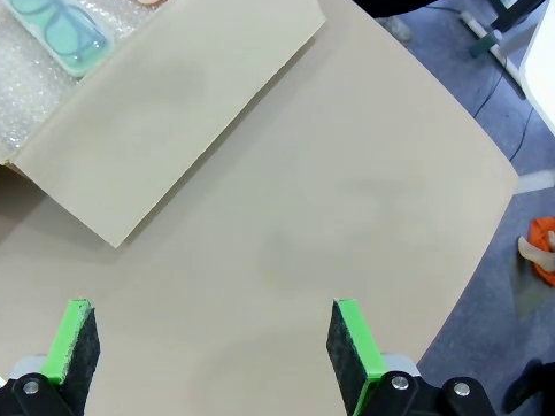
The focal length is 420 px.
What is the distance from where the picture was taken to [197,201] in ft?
1.345

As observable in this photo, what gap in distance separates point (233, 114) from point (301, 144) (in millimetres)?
86

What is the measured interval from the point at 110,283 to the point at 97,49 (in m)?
0.233

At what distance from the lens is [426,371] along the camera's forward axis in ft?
4.663

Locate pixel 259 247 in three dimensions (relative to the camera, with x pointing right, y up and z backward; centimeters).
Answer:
(-1.8, -4.0, -42.2)

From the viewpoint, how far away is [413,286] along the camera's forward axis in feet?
1.529

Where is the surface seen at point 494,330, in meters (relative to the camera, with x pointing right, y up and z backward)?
(0.915, -0.507, -1.529)

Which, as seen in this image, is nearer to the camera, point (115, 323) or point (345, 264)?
point (115, 323)

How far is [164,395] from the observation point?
1.249 feet

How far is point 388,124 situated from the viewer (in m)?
0.479

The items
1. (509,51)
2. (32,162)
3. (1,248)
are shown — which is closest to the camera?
(32,162)

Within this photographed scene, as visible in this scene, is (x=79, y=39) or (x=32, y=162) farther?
(x=79, y=39)

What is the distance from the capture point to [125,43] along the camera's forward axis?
30.9cm

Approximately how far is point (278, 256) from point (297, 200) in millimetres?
62

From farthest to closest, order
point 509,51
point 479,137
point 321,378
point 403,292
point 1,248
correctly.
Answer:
point 509,51 → point 479,137 → point 403,292 → point 321,378 → point 1,248

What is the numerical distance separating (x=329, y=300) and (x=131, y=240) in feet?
0.703

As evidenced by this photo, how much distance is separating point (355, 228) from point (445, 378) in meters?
1.310

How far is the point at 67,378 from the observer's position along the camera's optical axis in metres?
0.094

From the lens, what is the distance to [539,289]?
5.344 ft

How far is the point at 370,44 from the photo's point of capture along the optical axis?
48.7 centimetres

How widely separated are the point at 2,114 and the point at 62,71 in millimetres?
78

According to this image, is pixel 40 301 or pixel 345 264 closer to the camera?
pixel 40 301

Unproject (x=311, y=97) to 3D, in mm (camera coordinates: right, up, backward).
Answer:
(40, 124, -455)
